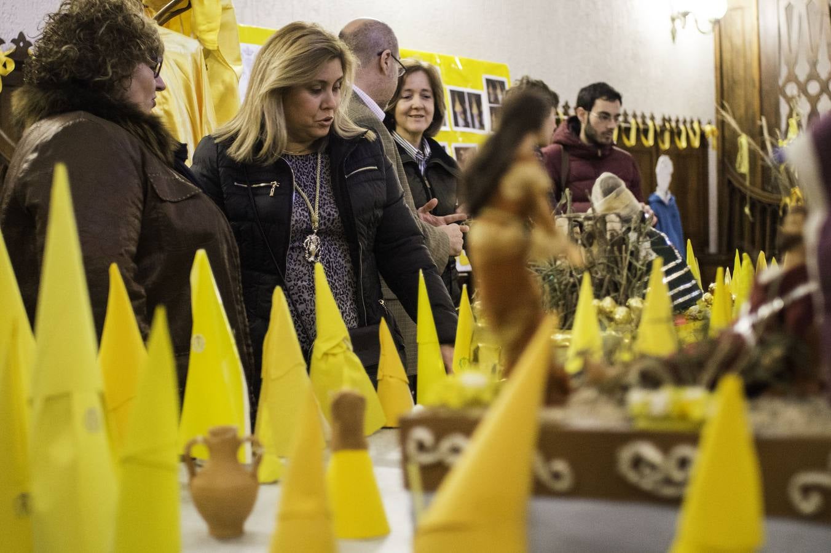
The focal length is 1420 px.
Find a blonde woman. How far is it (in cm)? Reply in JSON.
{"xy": [315, 196], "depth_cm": 278.6}
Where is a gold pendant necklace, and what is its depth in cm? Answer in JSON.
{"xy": [315, 219], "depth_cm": 276.8}
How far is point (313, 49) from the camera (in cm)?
275.5
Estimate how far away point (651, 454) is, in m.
1.485
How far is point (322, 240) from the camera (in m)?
2.783
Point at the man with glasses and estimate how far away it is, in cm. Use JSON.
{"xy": [372, 118], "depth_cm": 315.4}
